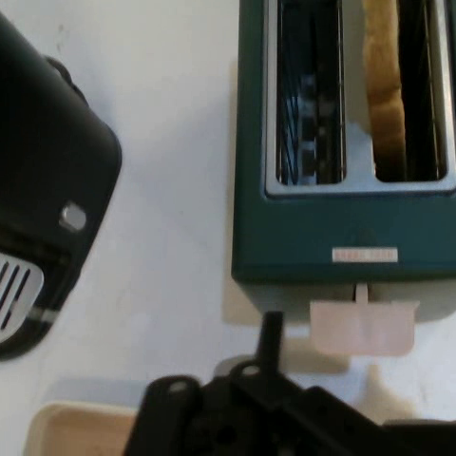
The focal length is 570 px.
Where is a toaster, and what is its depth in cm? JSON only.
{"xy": [365, 228], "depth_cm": 26.6}
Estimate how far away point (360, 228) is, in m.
0.267
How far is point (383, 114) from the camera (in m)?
0.268
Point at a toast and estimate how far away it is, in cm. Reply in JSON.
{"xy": [387, 90], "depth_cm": 25.6}
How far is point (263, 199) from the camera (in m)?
0.276
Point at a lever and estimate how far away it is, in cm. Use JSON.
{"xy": [362, 326], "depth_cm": 27.1}
